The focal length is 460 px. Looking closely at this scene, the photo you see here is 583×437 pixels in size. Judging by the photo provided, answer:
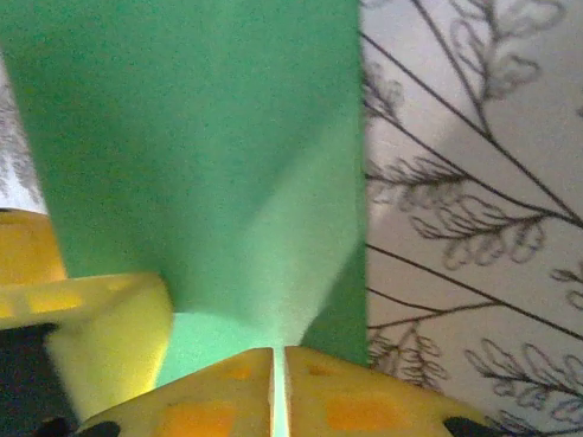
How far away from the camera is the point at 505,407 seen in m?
0.064

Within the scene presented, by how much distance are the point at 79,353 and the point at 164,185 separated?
39 mm

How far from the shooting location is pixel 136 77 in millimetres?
94

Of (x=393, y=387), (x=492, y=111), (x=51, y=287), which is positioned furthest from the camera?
(x=51, y=287)

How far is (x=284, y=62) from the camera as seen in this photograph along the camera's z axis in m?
0.067

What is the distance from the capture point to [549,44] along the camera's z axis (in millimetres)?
44

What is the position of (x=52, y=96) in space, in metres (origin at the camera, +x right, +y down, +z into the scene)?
(-0.065, -0.033, 0.121)

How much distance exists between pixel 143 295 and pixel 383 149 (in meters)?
0.068

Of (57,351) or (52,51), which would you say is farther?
(52,51)

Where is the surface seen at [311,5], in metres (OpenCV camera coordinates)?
(0.003, -0.028, 0.060)

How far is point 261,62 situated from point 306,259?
0.110 ft

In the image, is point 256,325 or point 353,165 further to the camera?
point 256,325

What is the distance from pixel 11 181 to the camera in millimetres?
197

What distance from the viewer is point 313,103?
6.6 centimetres

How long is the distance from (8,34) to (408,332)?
13.4cm

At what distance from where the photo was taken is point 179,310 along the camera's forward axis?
118mm

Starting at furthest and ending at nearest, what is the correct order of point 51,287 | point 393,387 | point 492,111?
point 51,287, point 393,387, point 492,111

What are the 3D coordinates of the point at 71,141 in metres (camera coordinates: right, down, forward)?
(-0.060, -0.021, 0.122)

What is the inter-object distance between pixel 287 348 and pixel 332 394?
0.69 inches

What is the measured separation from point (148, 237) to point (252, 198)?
0.043m

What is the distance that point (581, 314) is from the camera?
0.052m

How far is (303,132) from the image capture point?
0.229ft
